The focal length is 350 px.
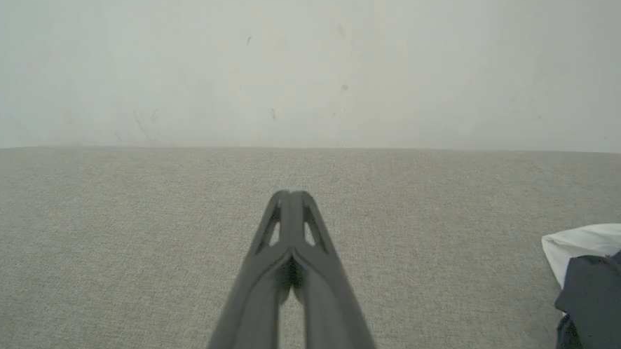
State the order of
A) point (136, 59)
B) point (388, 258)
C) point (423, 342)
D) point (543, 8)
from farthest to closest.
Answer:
point (136, 59)
point (543, 8)
point (388, 258)
point (423, 342)

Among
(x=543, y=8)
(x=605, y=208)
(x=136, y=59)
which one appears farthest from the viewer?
(x=136, y=59)

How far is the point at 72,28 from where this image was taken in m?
0.545

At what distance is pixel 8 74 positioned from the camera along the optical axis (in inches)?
23.87

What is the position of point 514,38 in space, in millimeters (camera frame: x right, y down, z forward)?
(301, -201, 508)

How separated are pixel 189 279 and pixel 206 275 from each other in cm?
1.3

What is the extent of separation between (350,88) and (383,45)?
84 mm

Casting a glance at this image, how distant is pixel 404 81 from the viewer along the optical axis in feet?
1.836

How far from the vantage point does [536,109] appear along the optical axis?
57.1 cm

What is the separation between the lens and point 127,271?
273 mm

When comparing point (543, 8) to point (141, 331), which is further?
point (543, 8)

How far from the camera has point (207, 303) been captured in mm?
250

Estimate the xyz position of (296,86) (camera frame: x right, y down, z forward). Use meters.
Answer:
(-0.025, -0.148, 0.577)

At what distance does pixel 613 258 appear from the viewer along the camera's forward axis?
0.713 ft

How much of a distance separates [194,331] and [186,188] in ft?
0.596

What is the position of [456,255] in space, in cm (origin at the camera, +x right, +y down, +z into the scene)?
(11.7, 6.5, 28.7)

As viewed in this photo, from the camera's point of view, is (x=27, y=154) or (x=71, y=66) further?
(x=71, y=66)

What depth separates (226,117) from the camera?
2.044 feet

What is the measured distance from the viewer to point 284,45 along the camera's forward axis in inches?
21.18

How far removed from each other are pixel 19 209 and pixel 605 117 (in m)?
0.832

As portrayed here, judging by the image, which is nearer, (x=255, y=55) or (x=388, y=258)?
(x=388, y=258)

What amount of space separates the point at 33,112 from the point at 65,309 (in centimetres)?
60.1

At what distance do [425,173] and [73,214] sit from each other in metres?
0.381
